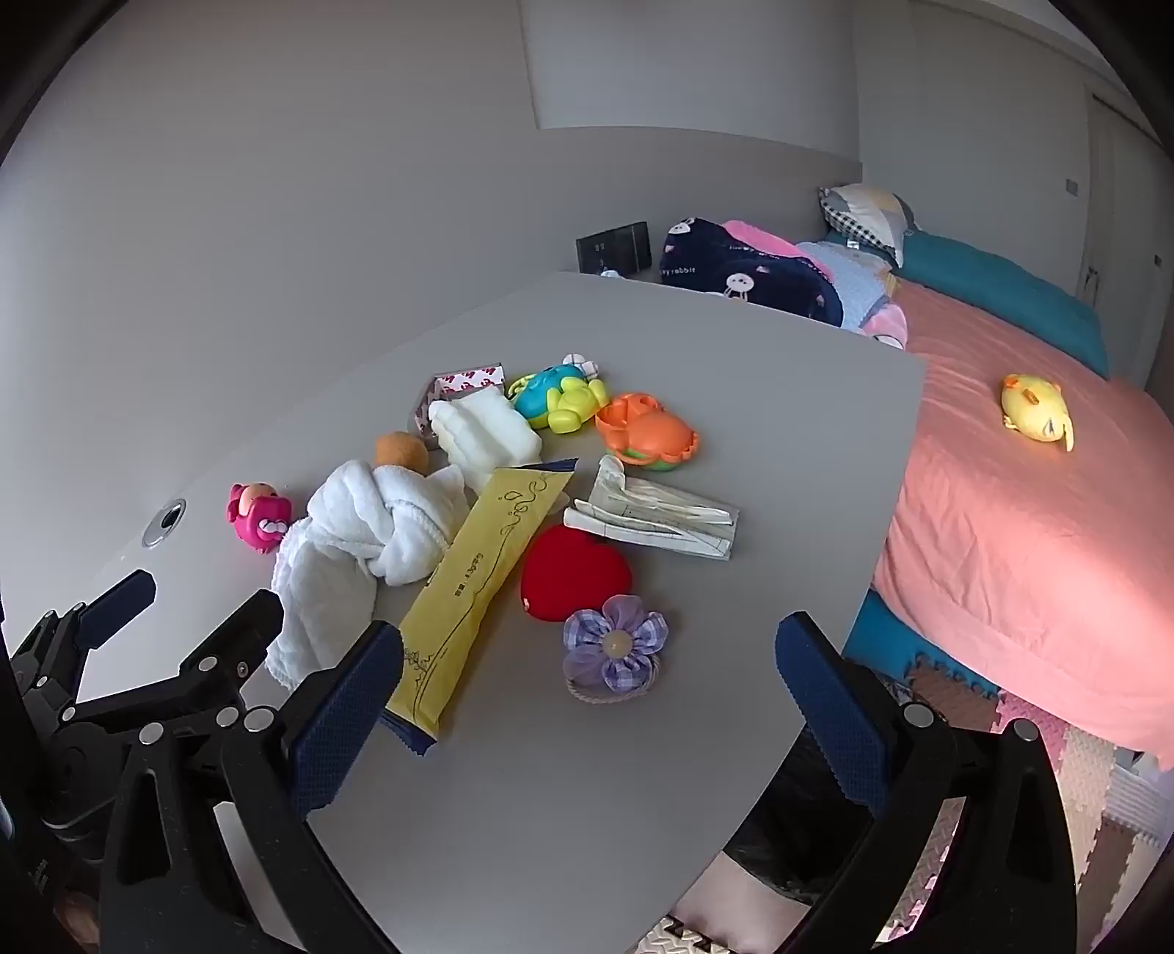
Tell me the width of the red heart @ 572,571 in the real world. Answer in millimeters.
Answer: I'd put it at 44 mm.
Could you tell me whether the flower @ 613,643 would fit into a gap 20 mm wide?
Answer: Nope
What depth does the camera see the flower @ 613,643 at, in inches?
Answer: 7 in.
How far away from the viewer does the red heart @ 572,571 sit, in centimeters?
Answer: Close to 18 cm.
